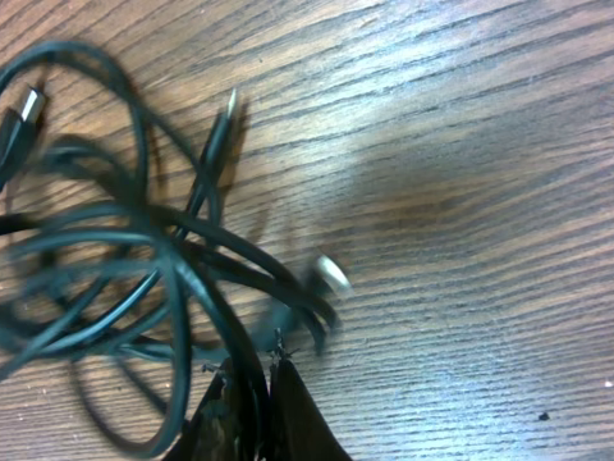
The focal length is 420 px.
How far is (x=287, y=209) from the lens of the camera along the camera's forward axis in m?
0.150

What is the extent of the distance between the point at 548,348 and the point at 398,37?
110 mm

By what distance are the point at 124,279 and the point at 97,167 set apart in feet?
0.158

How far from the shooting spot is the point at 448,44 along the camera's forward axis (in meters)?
0.131

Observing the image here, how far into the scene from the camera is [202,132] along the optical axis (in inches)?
5.99

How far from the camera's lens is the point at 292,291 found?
152 mm

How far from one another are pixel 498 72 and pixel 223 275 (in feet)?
0.368

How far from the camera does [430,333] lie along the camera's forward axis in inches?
5.80

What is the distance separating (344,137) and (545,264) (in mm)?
75

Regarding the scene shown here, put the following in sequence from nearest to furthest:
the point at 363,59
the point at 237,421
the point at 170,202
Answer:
1. the point at 237,421
2. the point at 363,59
3. the point at 170,202

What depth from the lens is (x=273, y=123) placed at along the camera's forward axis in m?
0.146

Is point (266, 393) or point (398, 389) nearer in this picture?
point (266, 393)

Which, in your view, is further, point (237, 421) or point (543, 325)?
point (543, 325)

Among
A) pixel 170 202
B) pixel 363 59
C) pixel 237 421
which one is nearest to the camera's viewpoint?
pixel 237 421

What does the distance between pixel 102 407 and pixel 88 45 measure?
0.159 m

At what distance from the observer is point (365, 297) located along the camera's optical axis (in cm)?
15.0

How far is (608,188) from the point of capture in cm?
12.9

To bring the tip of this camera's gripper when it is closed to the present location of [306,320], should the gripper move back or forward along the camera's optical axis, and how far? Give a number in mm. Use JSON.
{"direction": "forward", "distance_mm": 61}

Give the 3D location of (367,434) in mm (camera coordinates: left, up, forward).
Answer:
(-22, -77, 158)

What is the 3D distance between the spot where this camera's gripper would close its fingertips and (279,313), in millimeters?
63

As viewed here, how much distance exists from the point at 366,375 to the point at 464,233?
6.2cm

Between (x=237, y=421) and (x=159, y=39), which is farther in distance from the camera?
(x=159, y=39)

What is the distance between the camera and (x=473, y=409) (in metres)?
0.148

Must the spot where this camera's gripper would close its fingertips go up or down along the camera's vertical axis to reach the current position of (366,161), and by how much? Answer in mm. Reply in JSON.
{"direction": "up", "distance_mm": 57}

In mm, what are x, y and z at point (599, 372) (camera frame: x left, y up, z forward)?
(-91, -44, 138)

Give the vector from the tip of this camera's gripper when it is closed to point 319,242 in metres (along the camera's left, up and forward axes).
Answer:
(-0.013, 0.030, 0.056)

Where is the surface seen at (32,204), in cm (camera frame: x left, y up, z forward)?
(12.4, 1.2, 17.6)
